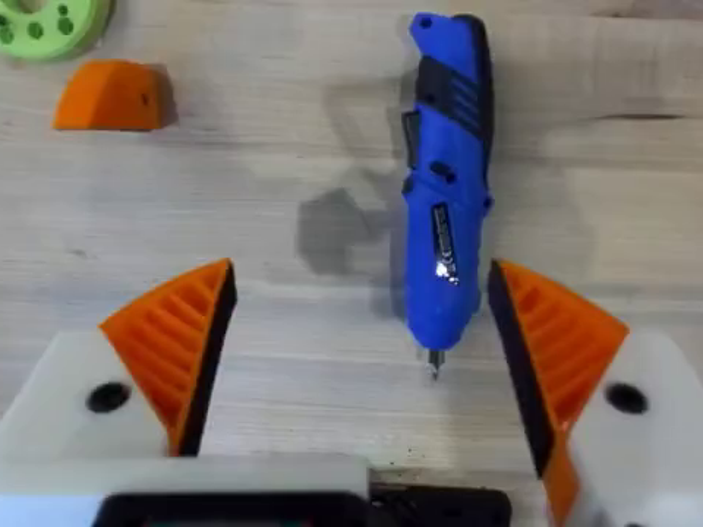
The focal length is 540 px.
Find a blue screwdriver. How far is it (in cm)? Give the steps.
Position in the image: (447, 191)
Opposite edges: (405, 182), (487, 183)
Size in pixels = √((487 - 405)² + (183 - 182)²) = 82 px
Real size ≈ 4.9 cm
Distance from the camera = focal length × real size / size in pixels = 540 × 4.9 / 82 = 32.3 cm
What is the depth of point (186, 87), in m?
0.346
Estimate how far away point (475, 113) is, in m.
0.308
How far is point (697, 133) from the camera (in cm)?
34.2
